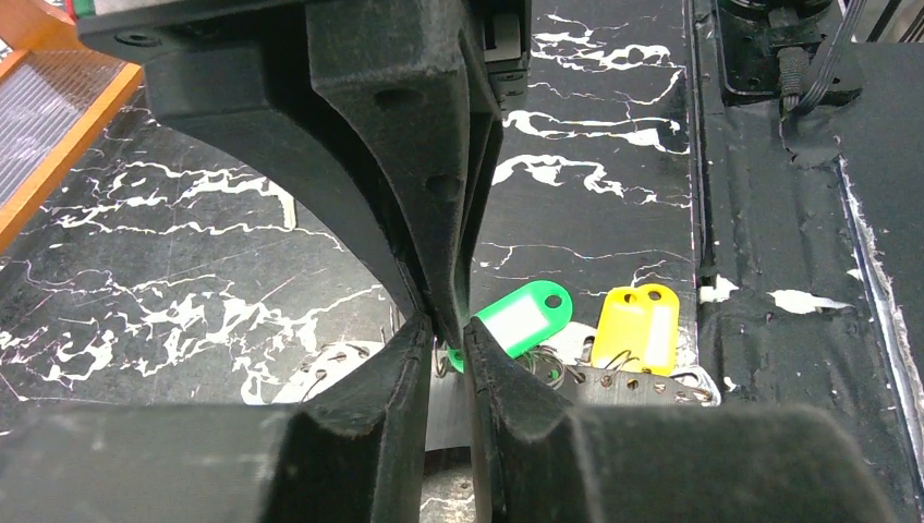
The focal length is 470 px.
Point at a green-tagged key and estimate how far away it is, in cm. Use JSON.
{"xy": [531, 313], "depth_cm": 16.7}
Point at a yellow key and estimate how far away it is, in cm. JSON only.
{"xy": [640, 316], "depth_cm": 20.9}
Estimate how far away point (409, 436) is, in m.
0.077
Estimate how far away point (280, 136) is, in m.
0.080
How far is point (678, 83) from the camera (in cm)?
29.4
